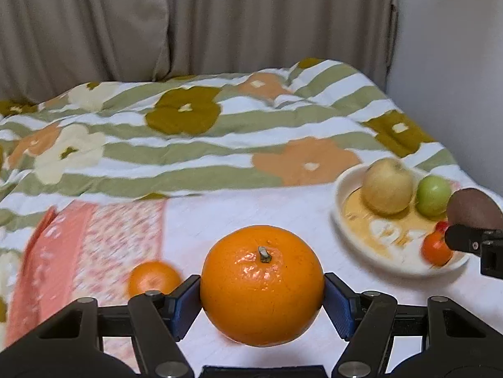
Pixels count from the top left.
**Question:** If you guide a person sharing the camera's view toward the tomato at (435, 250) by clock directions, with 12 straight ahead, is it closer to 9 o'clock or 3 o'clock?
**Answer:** 3 o'clock

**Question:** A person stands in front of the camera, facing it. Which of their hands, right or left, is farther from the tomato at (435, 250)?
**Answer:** right

